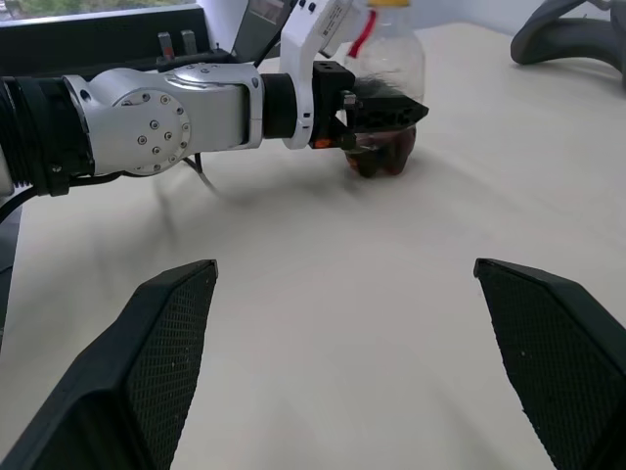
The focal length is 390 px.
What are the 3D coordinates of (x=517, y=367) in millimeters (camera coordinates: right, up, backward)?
(46, -29, -84)

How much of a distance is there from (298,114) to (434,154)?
158 millimetres

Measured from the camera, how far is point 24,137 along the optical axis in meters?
0.21

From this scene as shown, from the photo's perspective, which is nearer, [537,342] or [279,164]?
[537,342]

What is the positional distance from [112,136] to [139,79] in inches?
1.55

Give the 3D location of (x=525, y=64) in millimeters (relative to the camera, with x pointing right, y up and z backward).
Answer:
(315, 247, -553)

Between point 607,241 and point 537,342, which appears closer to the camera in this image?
point 537,342

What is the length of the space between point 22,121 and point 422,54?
11.34 inches

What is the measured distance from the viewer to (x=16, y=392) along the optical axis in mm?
217

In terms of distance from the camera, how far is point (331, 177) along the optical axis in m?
0.36

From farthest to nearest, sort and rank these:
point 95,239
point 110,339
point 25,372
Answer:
point 95,239, point 25,372, point 110,339

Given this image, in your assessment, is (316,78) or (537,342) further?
(316,78)

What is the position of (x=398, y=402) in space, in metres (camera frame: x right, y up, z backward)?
(0.045, -0.084, -0.192)

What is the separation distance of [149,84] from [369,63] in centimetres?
16.5

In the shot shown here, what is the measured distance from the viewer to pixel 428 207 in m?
0.32

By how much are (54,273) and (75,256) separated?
0.064 feet

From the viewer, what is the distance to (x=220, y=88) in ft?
0.86

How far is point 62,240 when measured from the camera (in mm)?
310

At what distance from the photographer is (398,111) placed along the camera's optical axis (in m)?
0.31

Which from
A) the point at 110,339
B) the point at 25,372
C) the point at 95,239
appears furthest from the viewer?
the point at 95,239

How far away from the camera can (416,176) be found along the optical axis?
0.35 m

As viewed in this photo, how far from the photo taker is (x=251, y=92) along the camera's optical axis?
0.27 m

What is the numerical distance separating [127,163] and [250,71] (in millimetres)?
107
